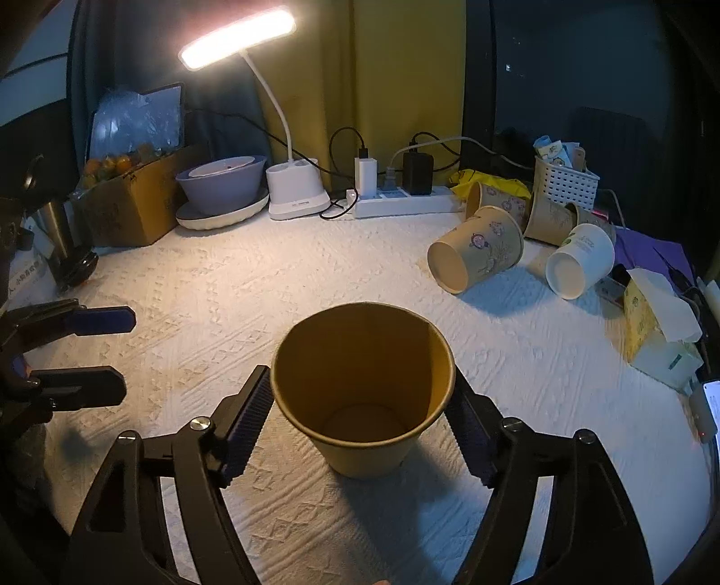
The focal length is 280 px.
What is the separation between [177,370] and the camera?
0.185 meters

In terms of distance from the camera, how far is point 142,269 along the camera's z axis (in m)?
0.308

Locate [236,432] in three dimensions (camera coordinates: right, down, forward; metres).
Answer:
(-0.037, 0.042, 0.072)

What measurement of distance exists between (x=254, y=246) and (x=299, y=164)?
18.1cm

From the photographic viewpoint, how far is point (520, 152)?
42.5 cm

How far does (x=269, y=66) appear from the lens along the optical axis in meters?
0.305

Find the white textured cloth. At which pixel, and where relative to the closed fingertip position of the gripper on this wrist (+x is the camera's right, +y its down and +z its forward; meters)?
(270, 279), offset (-0.091, -0.053, 0.154)

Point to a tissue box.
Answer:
(653, 333)

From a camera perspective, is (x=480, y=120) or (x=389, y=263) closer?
(x=389, y=263)

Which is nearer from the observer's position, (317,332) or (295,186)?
(317,332)

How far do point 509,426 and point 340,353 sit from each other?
86 mm

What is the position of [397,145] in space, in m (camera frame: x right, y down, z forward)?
(0.067, -0.248, 0.408)

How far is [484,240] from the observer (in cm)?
22.6

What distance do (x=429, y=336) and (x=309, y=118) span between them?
41.6 cm

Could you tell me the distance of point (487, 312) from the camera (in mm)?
230

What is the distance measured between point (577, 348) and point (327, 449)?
225 mm

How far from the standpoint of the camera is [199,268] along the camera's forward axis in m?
0.303

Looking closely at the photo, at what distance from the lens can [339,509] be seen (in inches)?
4.47

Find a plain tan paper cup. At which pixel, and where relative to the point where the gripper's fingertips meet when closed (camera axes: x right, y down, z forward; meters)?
(362, 392), offset (0.003, 0.019, 0.023)

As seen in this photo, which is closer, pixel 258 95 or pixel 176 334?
pixel 176 334
